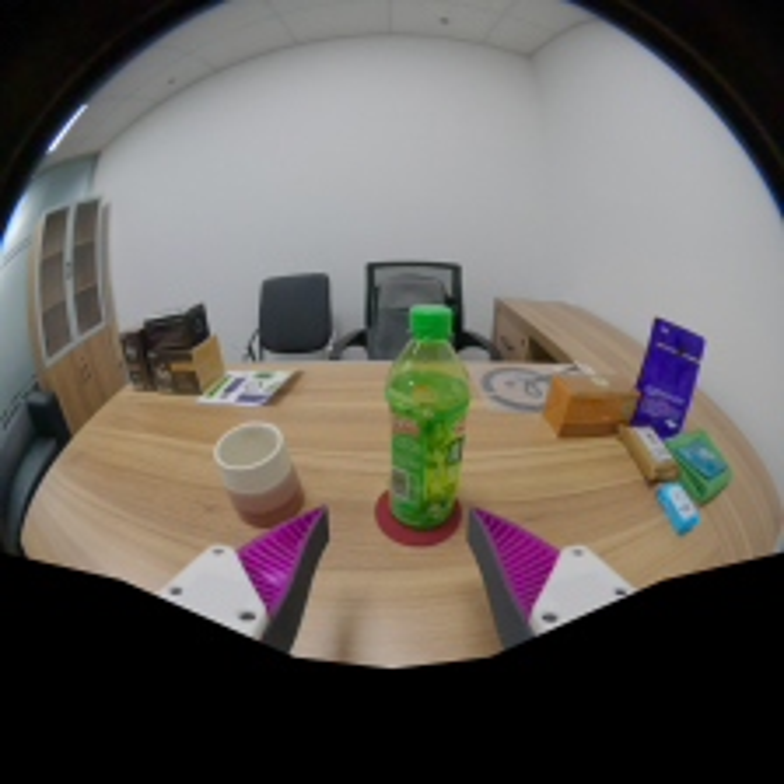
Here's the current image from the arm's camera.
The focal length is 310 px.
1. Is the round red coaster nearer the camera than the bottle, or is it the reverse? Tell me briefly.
The bottle, it seems.
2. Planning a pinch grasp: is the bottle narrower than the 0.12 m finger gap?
yep
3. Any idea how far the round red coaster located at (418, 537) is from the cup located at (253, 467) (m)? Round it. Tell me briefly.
About 0.16 m apart.
